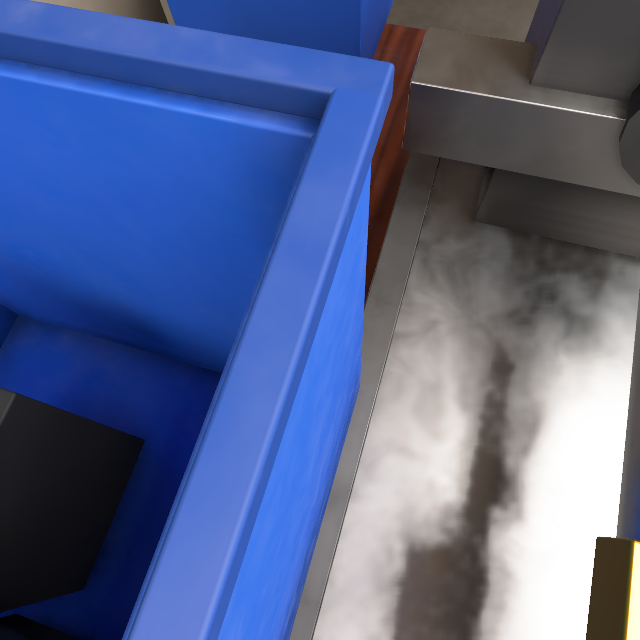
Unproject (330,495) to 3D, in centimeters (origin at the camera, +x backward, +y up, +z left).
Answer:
(-50.9, -17.6, -1.1)

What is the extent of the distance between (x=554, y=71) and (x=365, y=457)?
0.40 meters

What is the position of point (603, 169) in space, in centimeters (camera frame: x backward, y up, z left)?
(-47.6, 14.1, -26.5)

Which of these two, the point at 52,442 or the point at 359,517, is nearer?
the point at 52,442

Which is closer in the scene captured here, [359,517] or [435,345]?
[359,517]

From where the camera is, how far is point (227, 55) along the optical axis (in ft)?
0.55

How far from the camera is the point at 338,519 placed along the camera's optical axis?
0.50 meters

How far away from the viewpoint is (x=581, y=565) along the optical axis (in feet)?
1.64

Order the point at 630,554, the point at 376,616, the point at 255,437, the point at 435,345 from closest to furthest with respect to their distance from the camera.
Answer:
1. the point at 255,437
2. the point at 630,554
3. the point at 376,616
4. the point at 435,345

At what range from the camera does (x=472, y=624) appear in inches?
19.18

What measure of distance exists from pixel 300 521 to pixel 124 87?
0.23 meters

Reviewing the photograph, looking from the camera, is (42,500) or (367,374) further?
(367,374)

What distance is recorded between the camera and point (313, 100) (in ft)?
0.54

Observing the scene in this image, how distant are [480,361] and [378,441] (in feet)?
0.49

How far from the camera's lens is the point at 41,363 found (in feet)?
2.12

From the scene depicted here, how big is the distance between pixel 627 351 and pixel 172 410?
0.53 metres

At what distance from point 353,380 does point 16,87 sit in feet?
0.99

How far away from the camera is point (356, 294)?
27.3 centimetres

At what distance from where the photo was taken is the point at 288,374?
0.13 meters

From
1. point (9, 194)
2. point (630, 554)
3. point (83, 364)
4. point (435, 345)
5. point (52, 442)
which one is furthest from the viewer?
point (83, 364)

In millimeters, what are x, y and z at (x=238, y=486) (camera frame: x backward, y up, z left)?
(-118, -39, 19)

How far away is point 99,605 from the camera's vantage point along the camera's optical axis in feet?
1.78

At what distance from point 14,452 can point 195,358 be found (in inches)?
9.40
